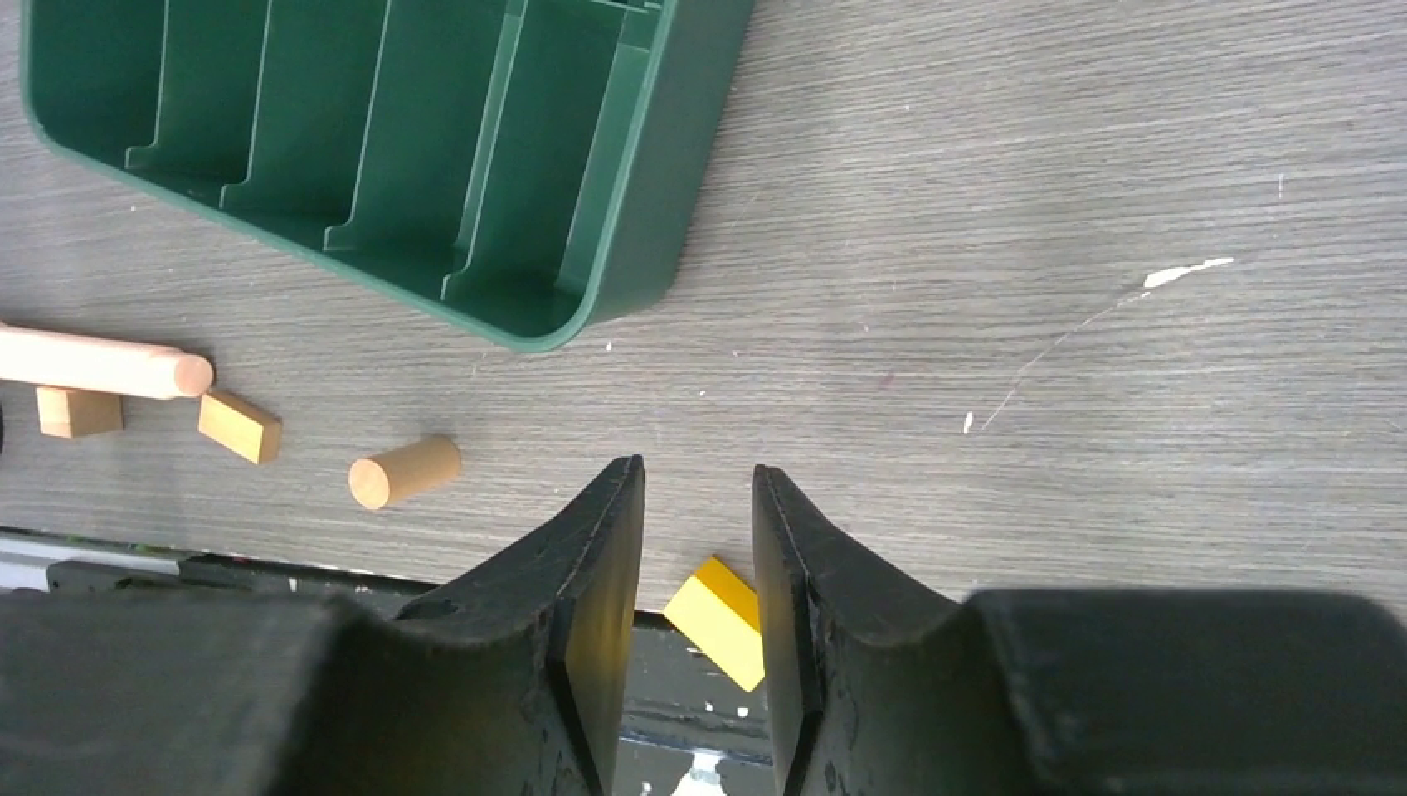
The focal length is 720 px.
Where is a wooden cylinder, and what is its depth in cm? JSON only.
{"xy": [389, 476], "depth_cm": 32.7}
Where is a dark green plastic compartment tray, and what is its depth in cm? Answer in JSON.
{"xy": [457, 145], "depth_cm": 32.3}
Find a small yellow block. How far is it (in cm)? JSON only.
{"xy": [241, 427], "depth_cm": 40.8}
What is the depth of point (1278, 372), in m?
0.24
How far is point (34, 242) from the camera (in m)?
0.47
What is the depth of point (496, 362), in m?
0.35
